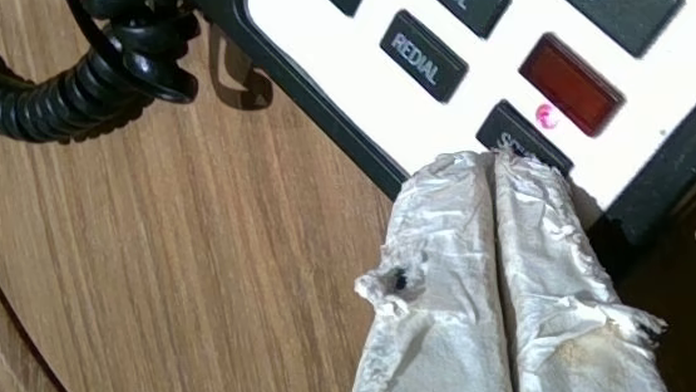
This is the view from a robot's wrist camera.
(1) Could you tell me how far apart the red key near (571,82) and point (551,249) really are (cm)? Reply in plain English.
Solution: They're about 2.7 centimeters apart.
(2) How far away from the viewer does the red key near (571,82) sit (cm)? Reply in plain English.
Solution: About 11.2 centimeters from the camera.
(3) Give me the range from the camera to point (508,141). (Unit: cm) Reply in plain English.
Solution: Looks like 12.1 centimeters.
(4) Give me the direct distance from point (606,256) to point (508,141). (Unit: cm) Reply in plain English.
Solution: It's about 2.3 centimeters.
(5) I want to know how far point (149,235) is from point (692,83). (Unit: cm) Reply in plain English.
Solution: Roughly 15.2 centimeters in a straight line.
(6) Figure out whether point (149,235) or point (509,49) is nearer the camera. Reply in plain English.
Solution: Point (509,49), I think.
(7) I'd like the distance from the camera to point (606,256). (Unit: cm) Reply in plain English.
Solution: It's roughly 11.5 centimeters from the lens.
